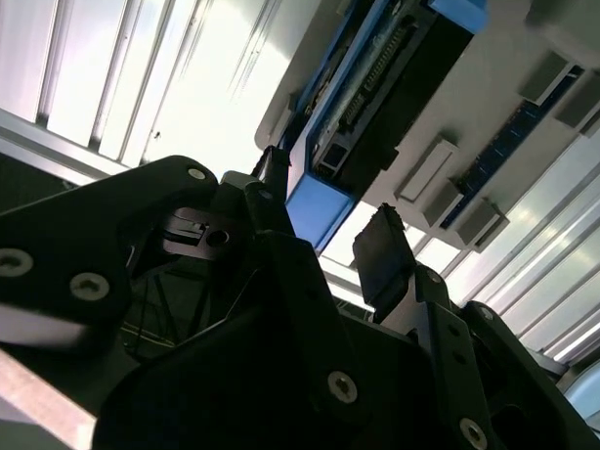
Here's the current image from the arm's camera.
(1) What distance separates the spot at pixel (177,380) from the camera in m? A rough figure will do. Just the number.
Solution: 0.06
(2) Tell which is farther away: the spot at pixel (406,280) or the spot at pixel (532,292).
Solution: spot at pixel (532,292)
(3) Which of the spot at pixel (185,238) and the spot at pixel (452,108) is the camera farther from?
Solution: spot at pixel (452,108)
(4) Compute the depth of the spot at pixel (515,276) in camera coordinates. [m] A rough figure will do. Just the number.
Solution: 0.36
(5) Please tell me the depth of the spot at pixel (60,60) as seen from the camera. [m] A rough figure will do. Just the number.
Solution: 0.27
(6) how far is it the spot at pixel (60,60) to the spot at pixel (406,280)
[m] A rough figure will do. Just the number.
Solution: 0.28
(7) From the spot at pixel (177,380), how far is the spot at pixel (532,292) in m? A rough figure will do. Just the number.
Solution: 0.39
